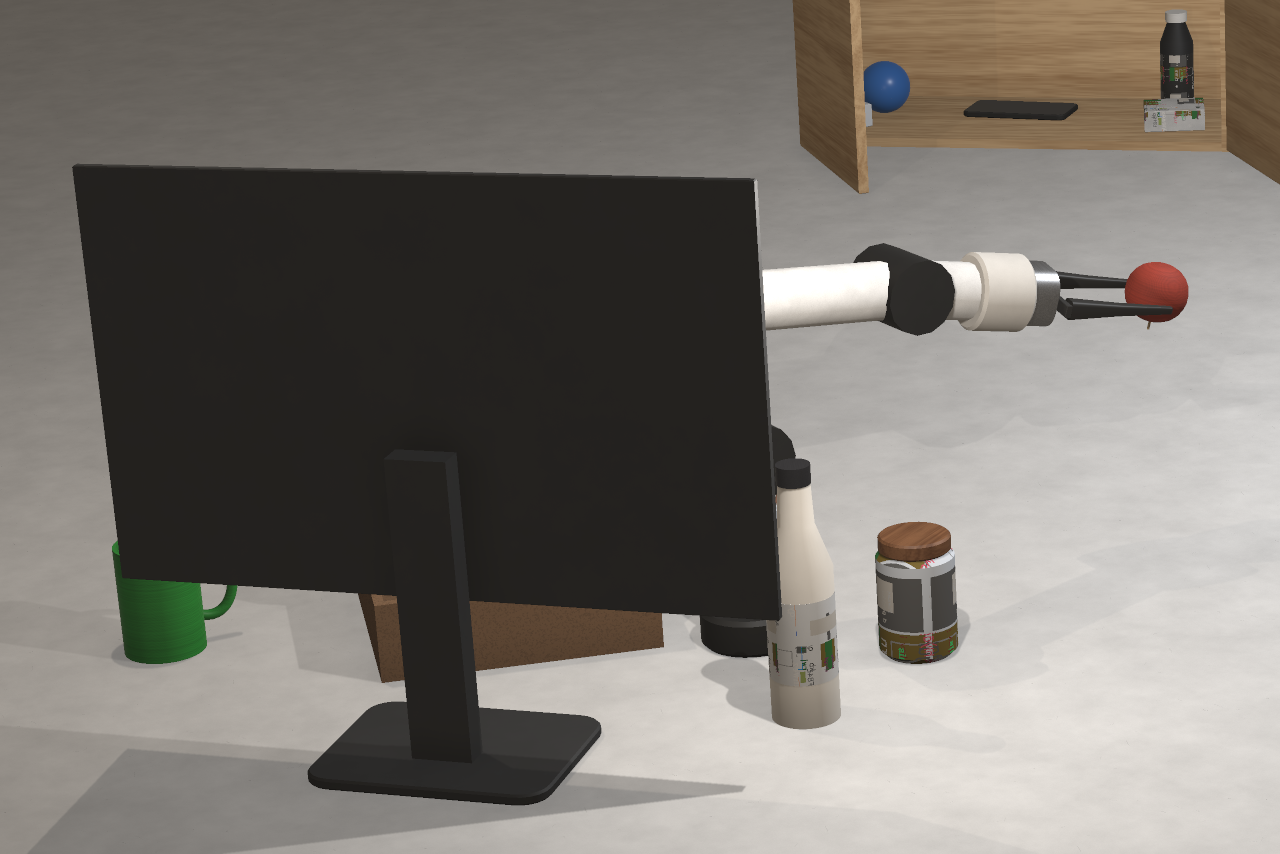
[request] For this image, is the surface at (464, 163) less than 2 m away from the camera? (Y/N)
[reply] N
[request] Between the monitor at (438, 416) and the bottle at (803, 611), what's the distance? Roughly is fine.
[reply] ~0.4 m
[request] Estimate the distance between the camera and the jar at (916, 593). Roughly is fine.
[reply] ~3.1 m
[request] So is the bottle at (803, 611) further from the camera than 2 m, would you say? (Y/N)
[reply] Y
